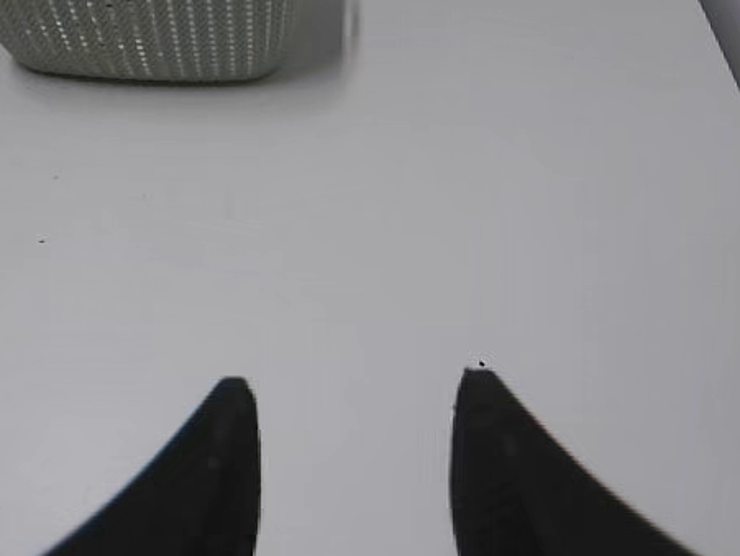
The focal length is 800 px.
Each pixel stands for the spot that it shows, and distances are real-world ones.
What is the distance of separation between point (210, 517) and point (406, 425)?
28.6 centimetres

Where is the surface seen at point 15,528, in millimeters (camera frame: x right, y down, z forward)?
(-145, 102, 332)

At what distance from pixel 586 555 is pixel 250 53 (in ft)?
1.481

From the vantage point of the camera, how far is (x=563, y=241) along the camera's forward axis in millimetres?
437

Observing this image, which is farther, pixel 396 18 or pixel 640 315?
pixel 396 18

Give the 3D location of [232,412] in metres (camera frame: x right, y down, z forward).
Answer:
(-0.018, 0.017, 0.103)

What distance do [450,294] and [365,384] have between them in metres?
0.069

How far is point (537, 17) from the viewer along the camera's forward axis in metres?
0.560

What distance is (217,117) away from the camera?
487mm

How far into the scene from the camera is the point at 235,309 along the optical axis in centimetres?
40.1

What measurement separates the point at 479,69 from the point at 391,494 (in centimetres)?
29.6

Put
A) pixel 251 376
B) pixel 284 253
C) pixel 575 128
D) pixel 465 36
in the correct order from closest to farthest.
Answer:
pixel 251 376
pixel 284 253
pixel 575 128
pixel 465 36

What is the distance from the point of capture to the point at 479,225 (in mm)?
442

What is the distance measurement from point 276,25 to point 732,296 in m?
0.296

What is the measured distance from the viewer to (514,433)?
98 mm

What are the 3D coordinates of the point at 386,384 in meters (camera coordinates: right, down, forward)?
(0.008, 0.050, 0.379)

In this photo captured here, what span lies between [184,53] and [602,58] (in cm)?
27.2

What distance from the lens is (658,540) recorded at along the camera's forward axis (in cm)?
7.8

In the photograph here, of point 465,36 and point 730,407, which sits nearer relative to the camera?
point 730,407

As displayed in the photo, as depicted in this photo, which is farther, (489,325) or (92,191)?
(92,191)

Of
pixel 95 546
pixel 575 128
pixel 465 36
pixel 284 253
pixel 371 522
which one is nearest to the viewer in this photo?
pixel 95 546

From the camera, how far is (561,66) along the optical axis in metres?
0.529

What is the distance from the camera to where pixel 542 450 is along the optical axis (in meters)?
0.095
